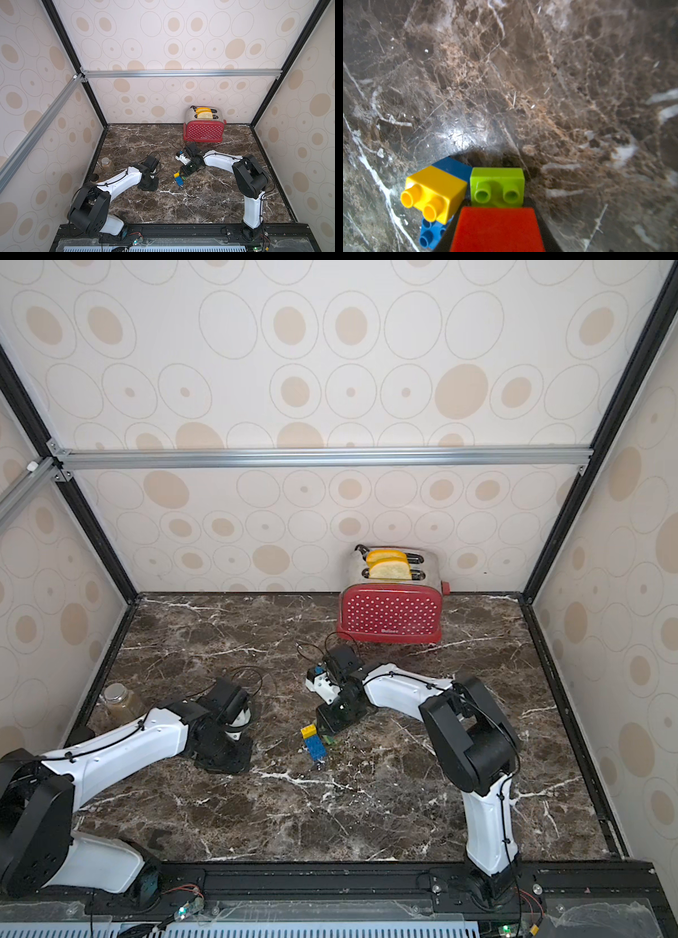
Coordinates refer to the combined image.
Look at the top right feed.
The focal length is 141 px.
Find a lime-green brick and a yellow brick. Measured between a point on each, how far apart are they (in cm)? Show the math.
Lime-green brick: pixel (497, 181), depth ≈ 8.1 cm
Yellow brick: pixel (435, 192), depth ≈ 8.1 cm
Gap across the image ≈ 3.6 cm
Depth gap = 8.1 − 8.1 = 0.0 cm
Total distance = √(gap across the image² + depth gap²) = √(3.6² + 0.0²) = 3.6 cm
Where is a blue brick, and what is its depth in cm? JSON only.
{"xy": [429, 236], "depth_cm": 9.9}
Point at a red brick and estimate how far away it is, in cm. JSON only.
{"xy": [496, 229], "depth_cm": 5.9}
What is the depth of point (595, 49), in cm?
8.1
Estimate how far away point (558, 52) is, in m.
0.087
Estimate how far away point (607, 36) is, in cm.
7.9
